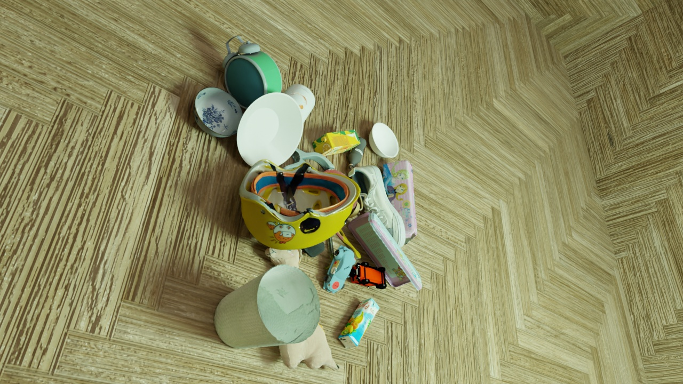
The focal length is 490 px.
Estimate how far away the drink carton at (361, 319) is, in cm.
110.7
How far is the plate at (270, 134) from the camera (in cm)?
107.8
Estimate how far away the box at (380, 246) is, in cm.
119.5
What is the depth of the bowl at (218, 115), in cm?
103.1
